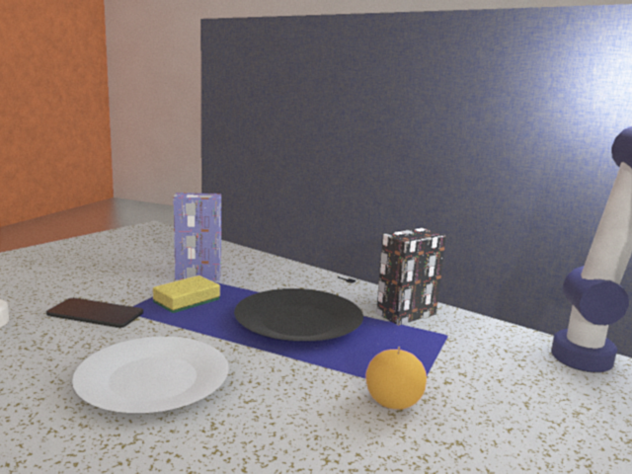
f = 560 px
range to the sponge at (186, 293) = 103.1 cm.
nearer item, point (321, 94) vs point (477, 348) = Point (477, 348).
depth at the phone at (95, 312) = 98.4 cm.
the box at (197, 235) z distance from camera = 115.9 cm.
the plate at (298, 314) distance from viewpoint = 103.4 cm.
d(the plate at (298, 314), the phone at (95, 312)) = 36.2 cm.
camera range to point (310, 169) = 151.0 cm.
